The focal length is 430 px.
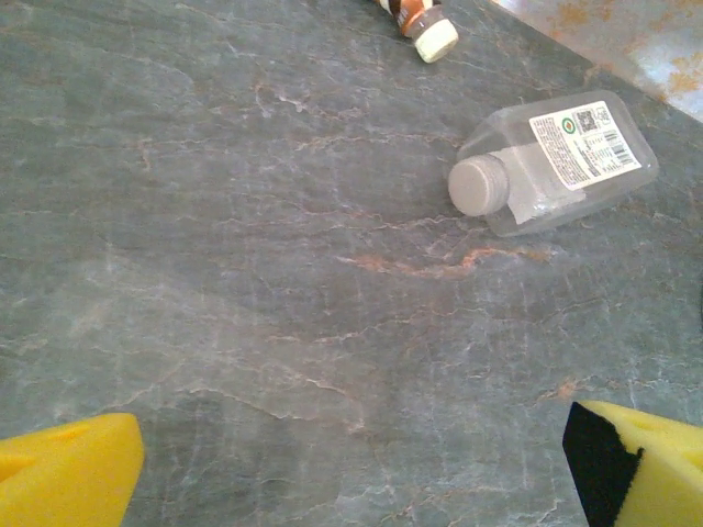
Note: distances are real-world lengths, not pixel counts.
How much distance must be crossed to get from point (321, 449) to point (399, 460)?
0.047 m

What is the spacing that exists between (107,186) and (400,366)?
20.3cm

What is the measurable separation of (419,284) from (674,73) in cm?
38.2

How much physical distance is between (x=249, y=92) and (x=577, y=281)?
0.929 ft

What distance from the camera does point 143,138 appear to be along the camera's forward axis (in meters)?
0.262

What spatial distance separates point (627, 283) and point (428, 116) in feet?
0.702

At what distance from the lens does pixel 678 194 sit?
41.5cm

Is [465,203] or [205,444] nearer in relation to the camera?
[205,444]

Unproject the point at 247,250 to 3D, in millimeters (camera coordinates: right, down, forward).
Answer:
(-59, -8, 260)

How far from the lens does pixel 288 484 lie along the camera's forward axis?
0.744 feet

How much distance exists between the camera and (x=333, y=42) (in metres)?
0.335

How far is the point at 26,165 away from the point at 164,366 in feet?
0.444

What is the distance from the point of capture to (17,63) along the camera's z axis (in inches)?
9.93

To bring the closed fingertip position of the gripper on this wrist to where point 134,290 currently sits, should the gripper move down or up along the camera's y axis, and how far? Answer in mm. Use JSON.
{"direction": "up", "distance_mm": 21}

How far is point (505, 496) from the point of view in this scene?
26.2 cm

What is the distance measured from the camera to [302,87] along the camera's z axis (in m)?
0.312

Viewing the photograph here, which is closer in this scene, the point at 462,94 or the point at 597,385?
the point at 597,385

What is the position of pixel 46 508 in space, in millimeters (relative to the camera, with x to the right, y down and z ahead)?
(-48, 39, 69)

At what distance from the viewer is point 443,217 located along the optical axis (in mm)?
315

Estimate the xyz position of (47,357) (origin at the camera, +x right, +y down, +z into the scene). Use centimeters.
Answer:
(-14.7, 4.6, 21.1)

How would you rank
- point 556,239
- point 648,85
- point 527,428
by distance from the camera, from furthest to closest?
point 648,85 → point 556,239 → point 527,428

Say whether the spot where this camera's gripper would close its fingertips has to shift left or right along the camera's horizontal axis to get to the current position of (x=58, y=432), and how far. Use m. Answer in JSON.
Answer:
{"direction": "left", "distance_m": 0.057}

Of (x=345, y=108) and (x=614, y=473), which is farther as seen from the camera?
(x=345, y=108)

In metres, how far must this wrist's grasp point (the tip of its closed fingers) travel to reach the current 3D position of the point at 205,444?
0.158

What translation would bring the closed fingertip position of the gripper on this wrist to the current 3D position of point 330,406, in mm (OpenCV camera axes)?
(-10, 47, 153)

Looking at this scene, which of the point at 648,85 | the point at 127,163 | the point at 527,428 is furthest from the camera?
the point at 648,85

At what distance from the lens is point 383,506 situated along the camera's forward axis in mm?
238
